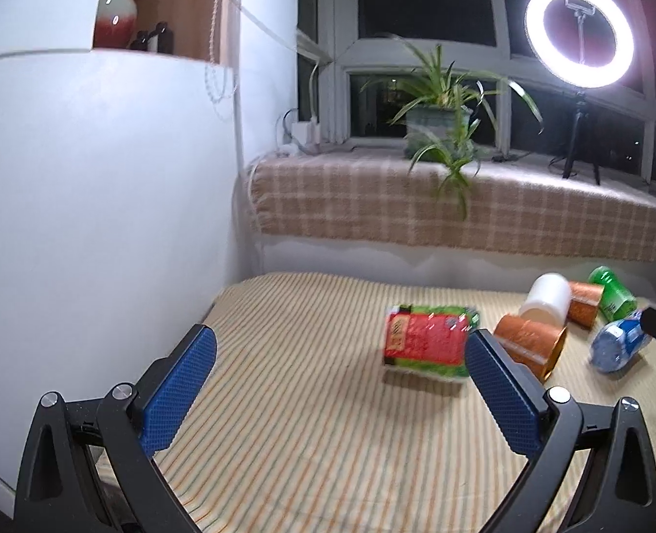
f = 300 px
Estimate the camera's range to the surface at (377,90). About 109.5 cm.
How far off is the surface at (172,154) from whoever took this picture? About 36.6 cm.
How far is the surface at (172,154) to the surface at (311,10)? About 101.4 cm.
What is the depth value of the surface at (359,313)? About 43.4 cm.
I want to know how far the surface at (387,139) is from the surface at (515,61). About 68.4 cm.
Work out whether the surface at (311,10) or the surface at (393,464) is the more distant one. The surface at (311,10).
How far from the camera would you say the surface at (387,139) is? About 117.5 cm.
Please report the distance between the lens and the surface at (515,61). About 82.6 cm.
